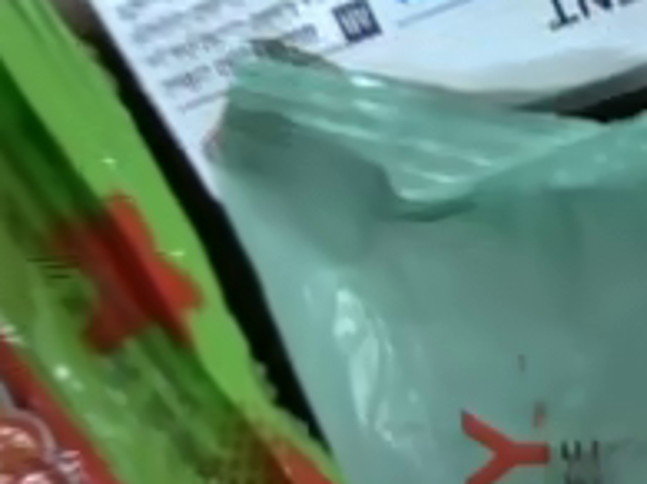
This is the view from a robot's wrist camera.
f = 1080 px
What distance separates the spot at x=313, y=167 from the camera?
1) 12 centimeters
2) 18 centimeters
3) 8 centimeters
3
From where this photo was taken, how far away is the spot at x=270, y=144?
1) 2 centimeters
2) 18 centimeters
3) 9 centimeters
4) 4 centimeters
3
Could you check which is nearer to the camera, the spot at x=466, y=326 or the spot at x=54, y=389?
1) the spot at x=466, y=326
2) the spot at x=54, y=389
1
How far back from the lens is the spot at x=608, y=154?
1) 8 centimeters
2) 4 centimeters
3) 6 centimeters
1
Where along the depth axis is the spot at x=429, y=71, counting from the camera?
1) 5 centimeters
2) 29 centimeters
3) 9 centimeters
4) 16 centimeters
3
